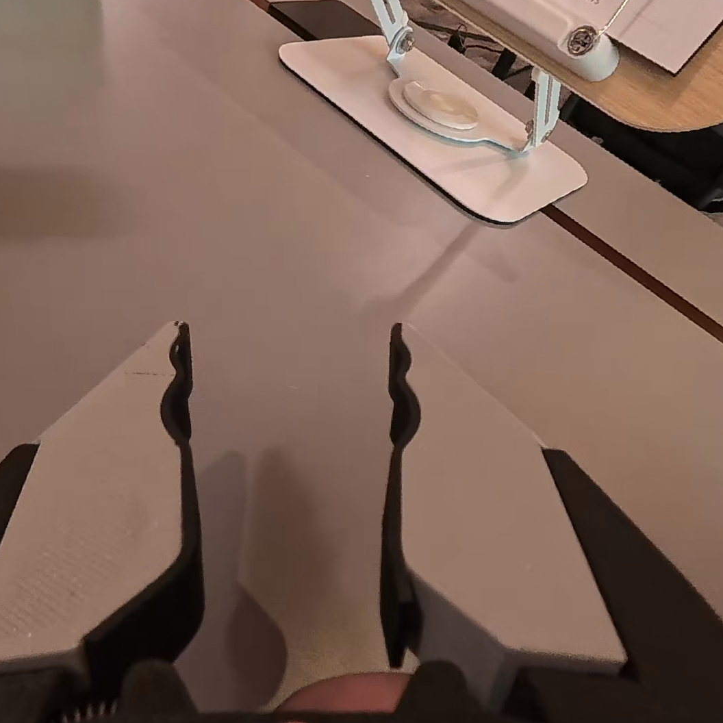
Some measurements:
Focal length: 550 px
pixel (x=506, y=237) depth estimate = 14.5 inches
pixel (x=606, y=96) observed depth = 11.2 inches
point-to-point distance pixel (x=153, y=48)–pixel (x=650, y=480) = 15.3 inches
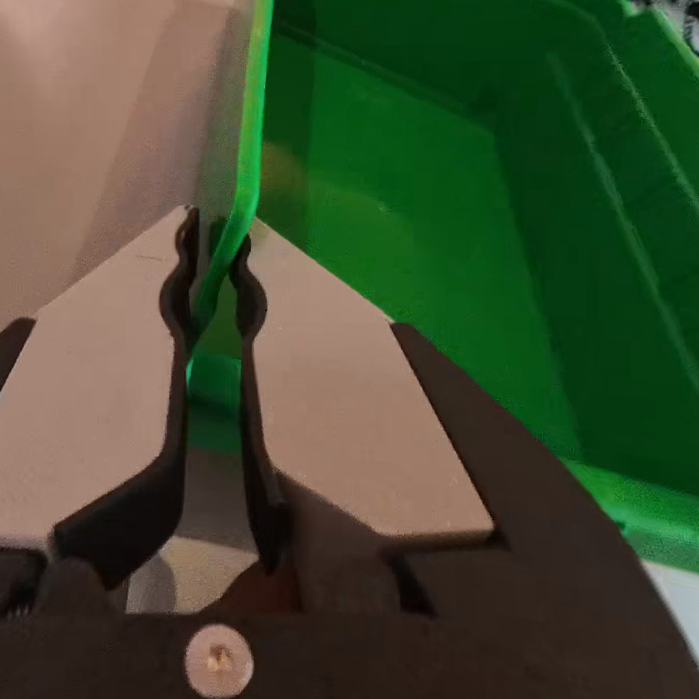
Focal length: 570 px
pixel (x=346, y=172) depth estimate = 11.1 inches
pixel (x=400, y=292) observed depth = 10.3 inches
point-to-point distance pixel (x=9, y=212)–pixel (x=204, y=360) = 4.1 inches
